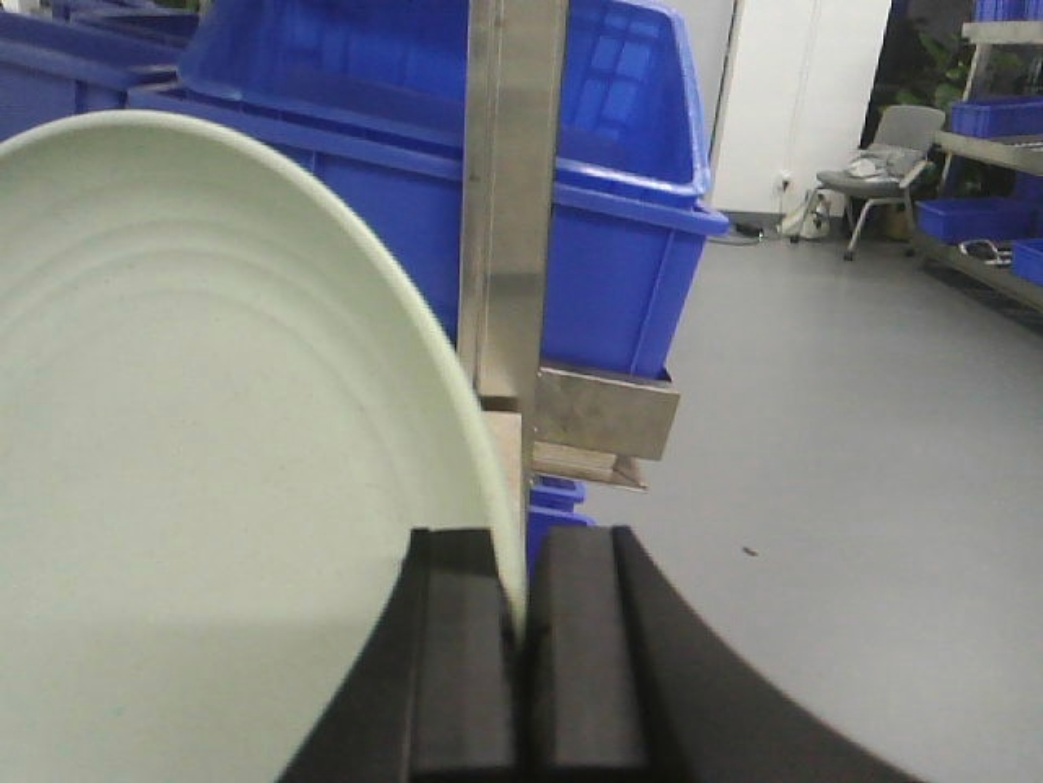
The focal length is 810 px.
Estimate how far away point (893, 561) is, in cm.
164.7
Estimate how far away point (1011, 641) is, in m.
1.433
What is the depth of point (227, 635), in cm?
16.2
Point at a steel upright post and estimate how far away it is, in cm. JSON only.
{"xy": [514, 196], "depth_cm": 57.1}
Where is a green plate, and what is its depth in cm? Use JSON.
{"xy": [214, 442], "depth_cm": 16.4}
